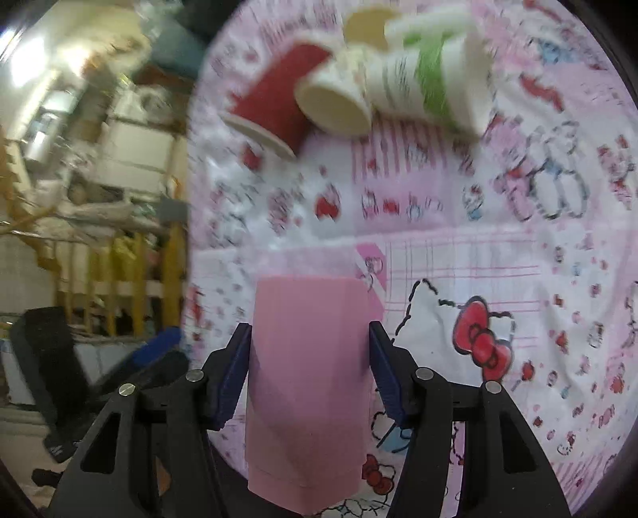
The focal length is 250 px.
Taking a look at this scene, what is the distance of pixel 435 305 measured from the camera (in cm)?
15.1

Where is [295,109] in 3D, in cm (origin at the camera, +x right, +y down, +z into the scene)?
(-1.3, -14.2, 19.3)

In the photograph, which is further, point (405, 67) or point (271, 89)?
point (271, 89)

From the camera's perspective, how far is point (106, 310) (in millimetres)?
1313

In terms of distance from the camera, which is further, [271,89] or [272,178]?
[272,178]

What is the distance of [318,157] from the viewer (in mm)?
225

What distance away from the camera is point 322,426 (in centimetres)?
9.0

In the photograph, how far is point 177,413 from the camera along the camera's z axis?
54 millimetres

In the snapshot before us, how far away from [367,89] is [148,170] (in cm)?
257.6

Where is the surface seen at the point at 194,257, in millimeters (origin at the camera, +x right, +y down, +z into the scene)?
(-175, -11, 348)

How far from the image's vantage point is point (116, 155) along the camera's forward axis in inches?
65.21

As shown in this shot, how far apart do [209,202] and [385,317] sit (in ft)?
0.94

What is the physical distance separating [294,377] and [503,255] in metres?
0.15

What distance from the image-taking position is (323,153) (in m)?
0.22

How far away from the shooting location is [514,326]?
0.369 ft

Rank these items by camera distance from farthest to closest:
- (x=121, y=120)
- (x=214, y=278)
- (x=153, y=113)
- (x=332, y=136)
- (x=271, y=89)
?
1. (x=121, y=120)
2. (x=153, y=113)
3. (x=214, y=278)
4. (x=332, y=136)
5. (x=271, y=89)

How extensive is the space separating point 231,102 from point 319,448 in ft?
1.46
